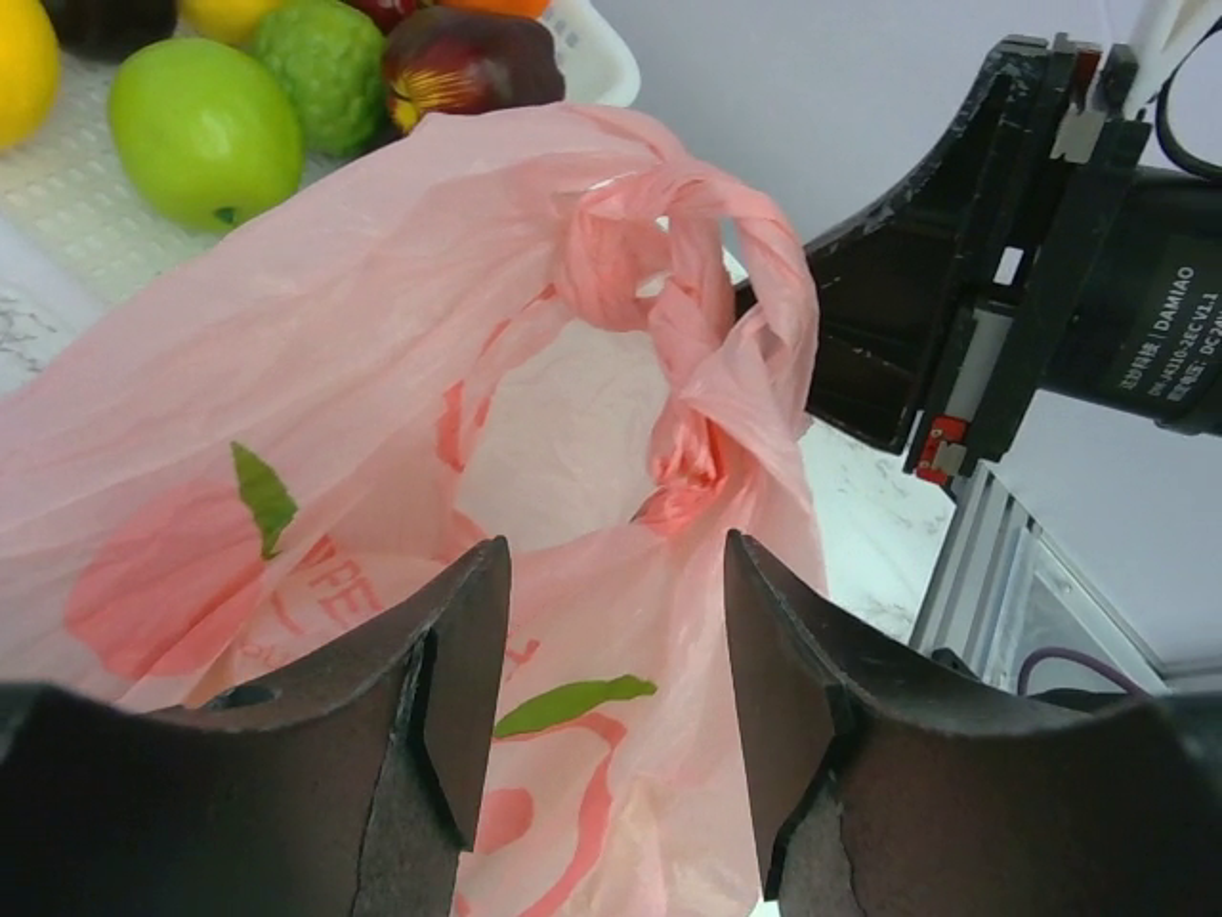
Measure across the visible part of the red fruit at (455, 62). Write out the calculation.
Real span ≈ 8.3 cm
Endpoints: (385, 77), (553, 42)
Apparent span = √((553 − 385)² + (77 − 42)²) = 172 px
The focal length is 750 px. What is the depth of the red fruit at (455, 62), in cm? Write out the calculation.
Depth = focal length × real span ÷ apparent span = 750 × 8.3 ÷ 172 = 36.2 cm
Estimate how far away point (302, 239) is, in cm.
18.2
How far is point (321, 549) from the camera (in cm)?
22.6
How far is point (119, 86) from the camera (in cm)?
31.2
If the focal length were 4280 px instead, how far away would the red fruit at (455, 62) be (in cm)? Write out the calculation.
Depth = focal length × real span ÷ apparent span = 4280 × 8.3 ÷ 172 = 206.5 cm
